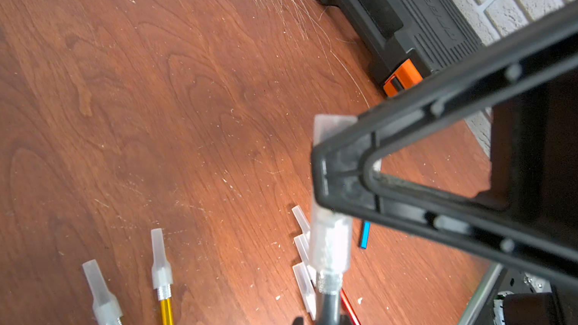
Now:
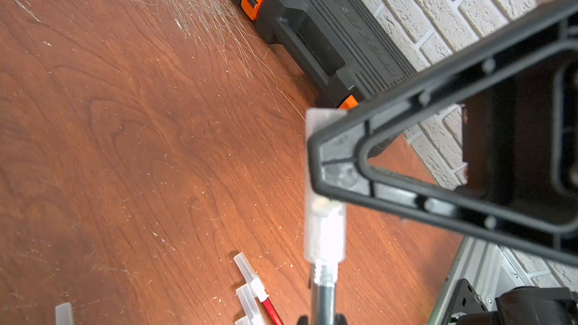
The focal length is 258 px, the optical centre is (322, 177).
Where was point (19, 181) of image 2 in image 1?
[117, 122]
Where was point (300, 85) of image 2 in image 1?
[353, 49]
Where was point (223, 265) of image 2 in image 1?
[282, 215]
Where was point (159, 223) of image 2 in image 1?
[228, 171]
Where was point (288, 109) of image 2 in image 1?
[341, 73]
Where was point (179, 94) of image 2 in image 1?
[242, 52]
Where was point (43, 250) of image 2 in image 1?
[138, 183]
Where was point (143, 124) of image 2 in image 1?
[212, 80]
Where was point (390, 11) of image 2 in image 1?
out of view
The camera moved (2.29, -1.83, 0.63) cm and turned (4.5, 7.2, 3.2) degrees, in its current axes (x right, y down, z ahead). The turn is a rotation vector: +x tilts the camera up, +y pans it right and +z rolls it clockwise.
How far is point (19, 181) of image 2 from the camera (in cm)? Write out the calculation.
Same point in image 1: (117, 122)
Lens distortion: small
With the camera's turn undone = (117, 122) rotated by (-4.5, -7.2, -3.2) degrees = (59, 151)
Disparity in x = 59 - 19 = 40 px
Pixels from centre = 59 - 322 = -263 px
Depth = (focal length · move right - pixels from centre · move ahead) / disparity = (258 · 2.29 - (-263) · 0.63) / 40 = (590.82 - (-165.69)) / 40 = 756.51 / 40 = 18.9 cm
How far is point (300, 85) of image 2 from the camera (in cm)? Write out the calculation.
Same point in image 1: (353, 49)
Lens distortion: small, but non-square pixels can throw off triangulation
Estimated depth ≈ 42.3 cm
